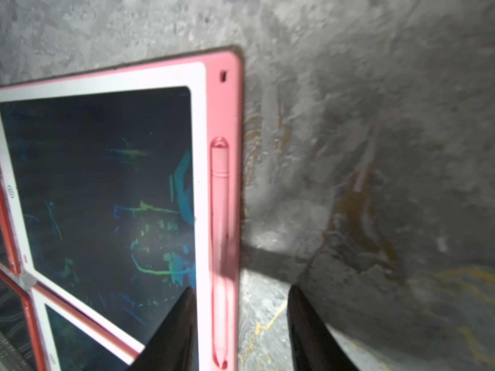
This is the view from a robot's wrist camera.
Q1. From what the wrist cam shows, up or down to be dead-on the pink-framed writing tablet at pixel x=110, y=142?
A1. Up

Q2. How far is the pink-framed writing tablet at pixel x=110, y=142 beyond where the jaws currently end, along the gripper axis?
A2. 5.9 centimetres

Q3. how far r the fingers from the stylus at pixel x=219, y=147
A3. 6.6 centimetres

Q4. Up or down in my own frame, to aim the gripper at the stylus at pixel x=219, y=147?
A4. Up

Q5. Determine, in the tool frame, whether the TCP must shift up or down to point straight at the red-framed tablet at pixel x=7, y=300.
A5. Down

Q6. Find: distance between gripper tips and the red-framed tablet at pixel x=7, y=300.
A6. 43.5 centimetres

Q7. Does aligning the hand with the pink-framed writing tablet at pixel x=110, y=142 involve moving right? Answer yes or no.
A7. No

